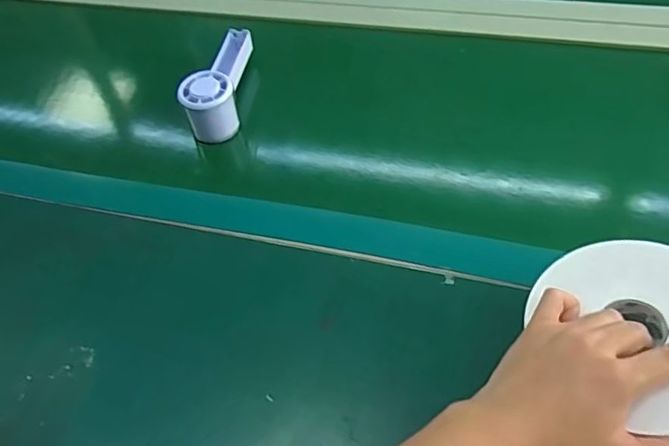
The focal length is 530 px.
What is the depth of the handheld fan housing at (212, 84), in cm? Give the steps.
Opposite edges: (229, 29), (208, 144)
Actual size ≈ 13.3 cm
Size in the image = √((229 − 208)² + (144 − 29)²) = 117 px
Distance = focal length × actual size / size in the image = 530 × 13.3 / 117 = 60.2 cm
